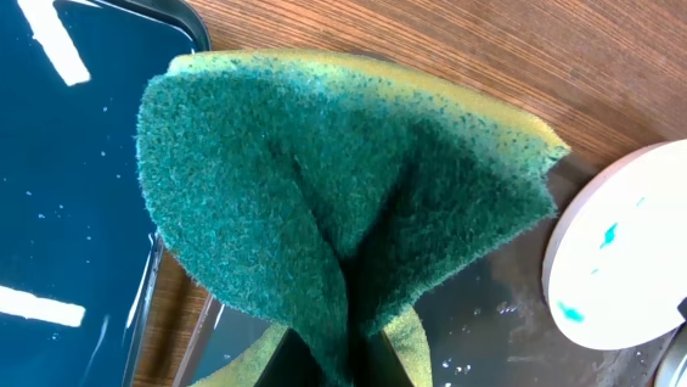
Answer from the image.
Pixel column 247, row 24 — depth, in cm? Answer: Approx. 22.1 cm.
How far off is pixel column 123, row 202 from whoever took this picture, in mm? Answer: Approx. 224 mm.
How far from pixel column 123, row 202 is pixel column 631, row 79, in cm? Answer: Approx. 36.7 cm.
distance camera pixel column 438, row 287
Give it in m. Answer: Approx. 0.297 m.
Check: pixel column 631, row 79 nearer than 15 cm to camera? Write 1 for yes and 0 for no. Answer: 0
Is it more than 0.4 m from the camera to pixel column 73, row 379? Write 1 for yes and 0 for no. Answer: 0
